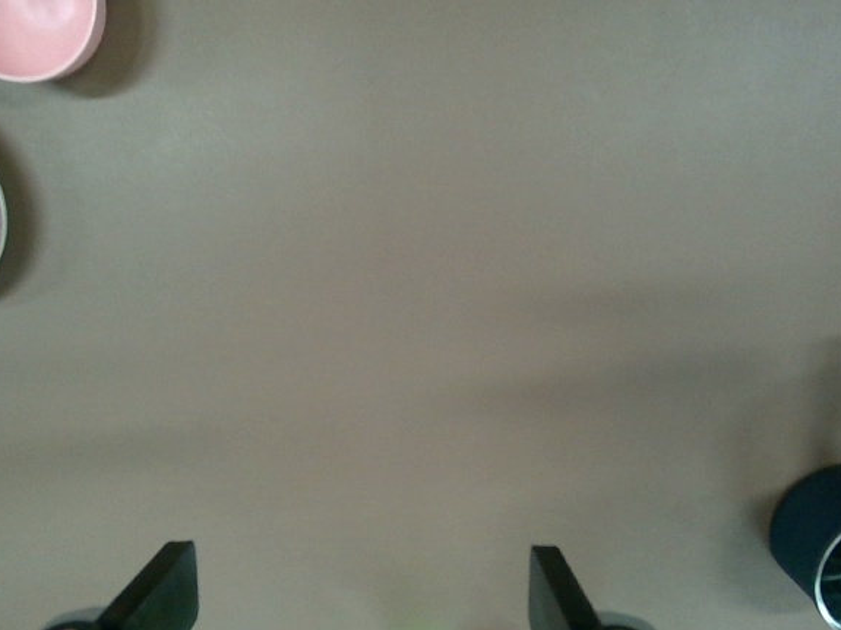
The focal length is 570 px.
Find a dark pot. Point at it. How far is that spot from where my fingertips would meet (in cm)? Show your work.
Where the fingertips would meet: at (368, 559), depth ≈ 16.4 cm
Dark pot: at (827, 548), depth ≈ 54.1 cm
Ahead = object depth − fingertip depth = 54.1 − 16.4 = 37.7 cm
Right of the fingertips ≈ 41.7 cm
Down from the fingertips ≈ 12.9 cm
Straight-line distance = √(ahead² + right² + down²) = √(37.7² + 41.7² + 12.9²) = 57.7 cm
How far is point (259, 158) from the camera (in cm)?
51.5
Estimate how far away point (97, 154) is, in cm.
51.4
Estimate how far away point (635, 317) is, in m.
0.563
